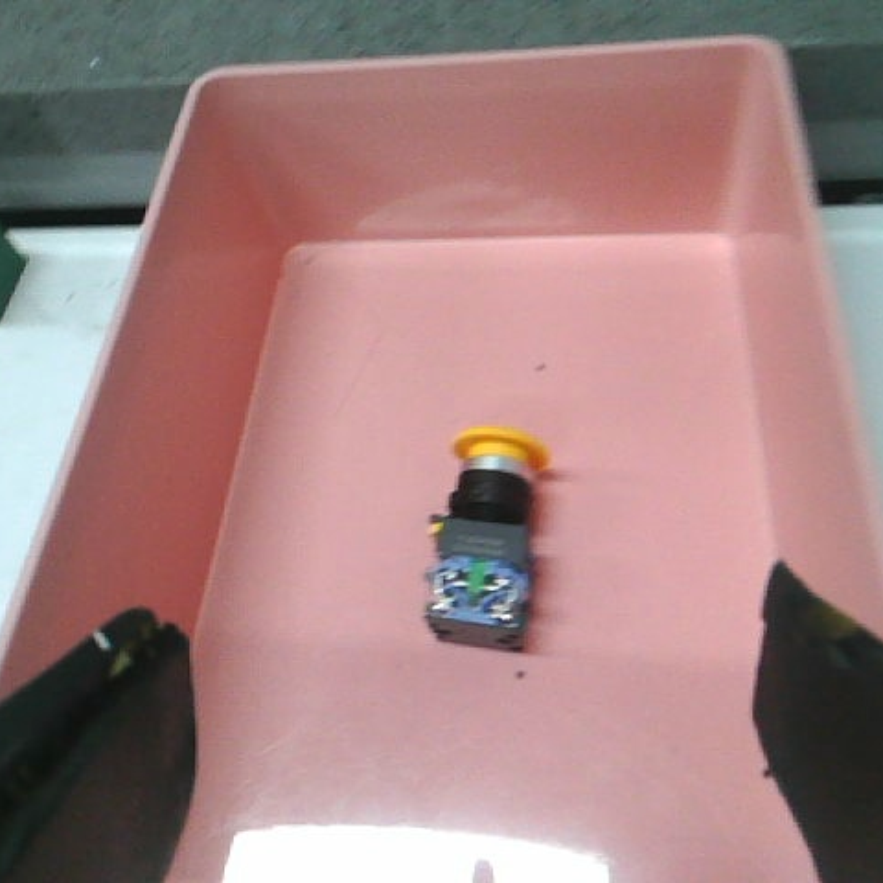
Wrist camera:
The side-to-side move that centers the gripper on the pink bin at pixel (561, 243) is 4.8 centimeters right.
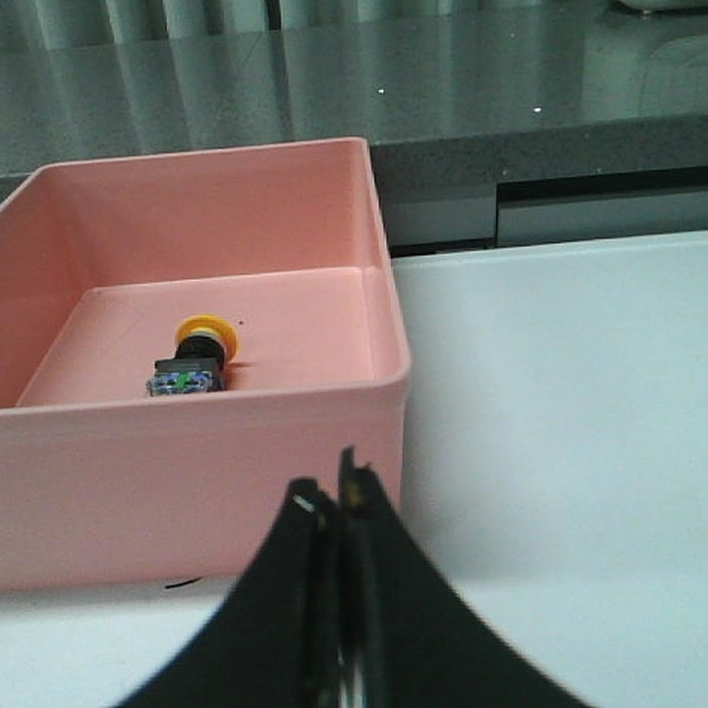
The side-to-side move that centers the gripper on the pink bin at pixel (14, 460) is 12.0 centimeters left.
